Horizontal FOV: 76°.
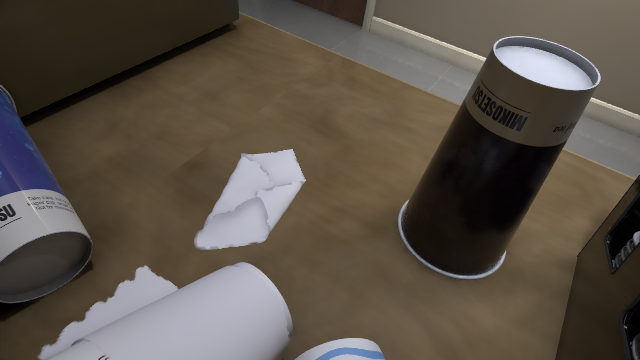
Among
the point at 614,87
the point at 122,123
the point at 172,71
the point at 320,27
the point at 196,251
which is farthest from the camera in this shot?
the point at 320,27

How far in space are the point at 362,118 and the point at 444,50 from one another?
210.3cm

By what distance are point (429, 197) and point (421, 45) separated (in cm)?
229.1

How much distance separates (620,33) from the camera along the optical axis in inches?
72.54

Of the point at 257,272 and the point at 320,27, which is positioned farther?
the point at 320,27

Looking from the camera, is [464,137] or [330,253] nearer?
[464,137]

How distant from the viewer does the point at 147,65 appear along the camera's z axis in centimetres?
46.4

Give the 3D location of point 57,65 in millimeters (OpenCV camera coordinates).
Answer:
(-236, -103, 367)

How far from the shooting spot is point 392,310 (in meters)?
0.284

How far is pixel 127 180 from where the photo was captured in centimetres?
34.0

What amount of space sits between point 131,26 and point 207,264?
10.61 inches

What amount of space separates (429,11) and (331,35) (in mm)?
570

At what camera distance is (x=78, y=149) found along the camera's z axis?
35.9 centimetres

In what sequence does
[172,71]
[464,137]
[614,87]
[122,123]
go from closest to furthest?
[464,137] < [122,123] < [172,71] < [614,87]

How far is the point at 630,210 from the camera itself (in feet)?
0.943

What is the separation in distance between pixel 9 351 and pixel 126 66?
291 millimetres

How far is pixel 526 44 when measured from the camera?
251 millimetres

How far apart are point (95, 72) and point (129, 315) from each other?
0.294 meters

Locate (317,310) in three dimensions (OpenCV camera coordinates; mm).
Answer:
(-2, 89, 277)

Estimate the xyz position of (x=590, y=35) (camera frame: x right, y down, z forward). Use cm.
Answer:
(126.6, -67.6, 190.9)

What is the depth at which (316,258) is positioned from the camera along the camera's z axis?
30.7 cm

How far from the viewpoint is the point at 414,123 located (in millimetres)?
442

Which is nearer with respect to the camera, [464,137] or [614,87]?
[464,137]
